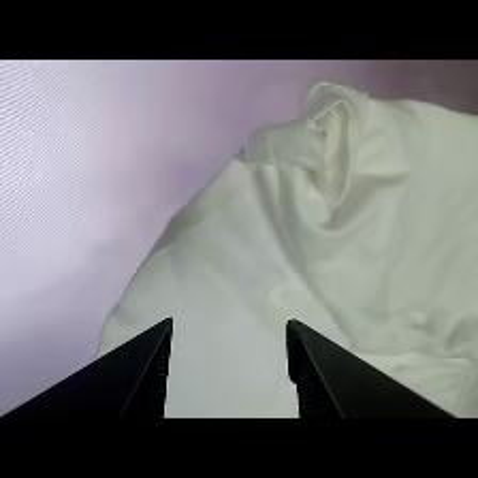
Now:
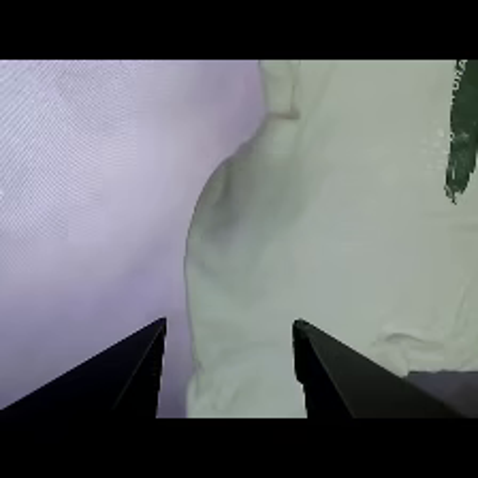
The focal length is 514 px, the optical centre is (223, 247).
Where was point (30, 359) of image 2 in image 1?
out of view
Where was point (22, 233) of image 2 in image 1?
out of view
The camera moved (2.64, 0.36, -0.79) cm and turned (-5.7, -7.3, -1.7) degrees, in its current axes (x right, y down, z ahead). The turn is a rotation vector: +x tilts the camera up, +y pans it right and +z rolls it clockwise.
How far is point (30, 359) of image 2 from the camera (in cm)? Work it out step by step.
Same point in image 1: out of view, so can't triangulate
Depth by eye ≈ 31.0 cm
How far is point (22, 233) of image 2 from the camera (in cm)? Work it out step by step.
Same point in image 1: out of view, so can't triangulate
Depth by eye ≈ 28.5 cm
